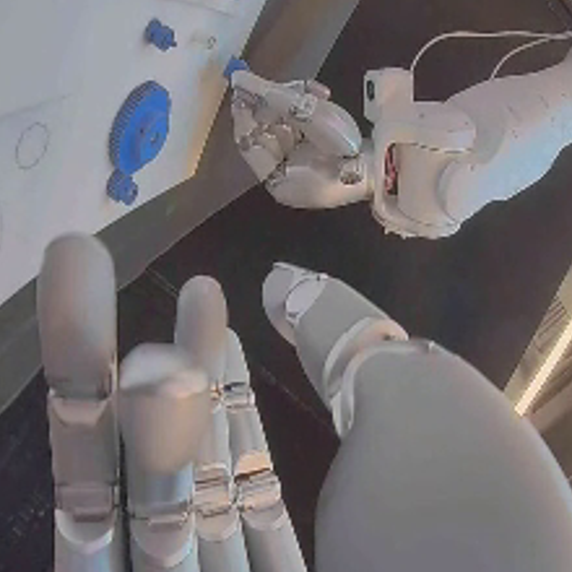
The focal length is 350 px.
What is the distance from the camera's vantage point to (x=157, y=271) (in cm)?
96.0

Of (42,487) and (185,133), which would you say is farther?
(42,487)

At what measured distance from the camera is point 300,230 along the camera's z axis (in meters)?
0.967

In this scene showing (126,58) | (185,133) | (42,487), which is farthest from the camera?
(42,487)

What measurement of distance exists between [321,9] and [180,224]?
0.332 m

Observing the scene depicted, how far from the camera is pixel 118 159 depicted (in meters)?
0.258

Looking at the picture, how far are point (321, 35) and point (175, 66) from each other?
1.266 ft

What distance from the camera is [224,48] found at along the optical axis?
0.335 meters

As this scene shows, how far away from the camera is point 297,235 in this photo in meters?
0.972

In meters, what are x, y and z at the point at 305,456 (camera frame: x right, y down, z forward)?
(0.049, 0.358, 0.882)

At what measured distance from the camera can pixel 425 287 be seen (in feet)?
3.104

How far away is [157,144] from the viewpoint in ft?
0.926

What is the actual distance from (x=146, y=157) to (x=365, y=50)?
600mm

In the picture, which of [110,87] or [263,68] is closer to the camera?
[110,87]

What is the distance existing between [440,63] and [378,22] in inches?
5.93

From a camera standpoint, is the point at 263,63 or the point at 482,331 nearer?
the point at 263,63

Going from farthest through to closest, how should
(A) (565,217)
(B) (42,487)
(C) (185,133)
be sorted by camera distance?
(A) (565,217), (B) (42,487), (C) (185,133)

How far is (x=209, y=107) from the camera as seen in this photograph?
15.26 inches

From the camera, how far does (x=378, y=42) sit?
2.314 ft

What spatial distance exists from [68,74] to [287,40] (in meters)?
0.352

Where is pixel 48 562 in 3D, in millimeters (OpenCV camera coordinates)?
(-541, 438, 573)

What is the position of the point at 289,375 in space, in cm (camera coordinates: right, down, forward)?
(1.1, 21.0, 102.0)

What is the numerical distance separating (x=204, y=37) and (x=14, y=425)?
651 mm
